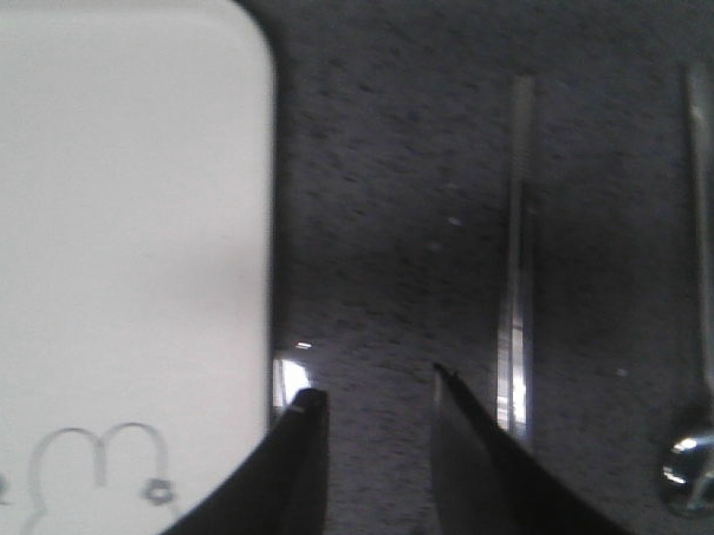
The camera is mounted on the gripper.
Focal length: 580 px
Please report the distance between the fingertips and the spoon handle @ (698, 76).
19.4cm, roughly.

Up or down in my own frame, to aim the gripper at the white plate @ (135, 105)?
The gripper should go up.

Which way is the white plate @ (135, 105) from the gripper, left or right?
Left, that's it.

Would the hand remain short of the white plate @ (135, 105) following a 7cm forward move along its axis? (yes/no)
yes

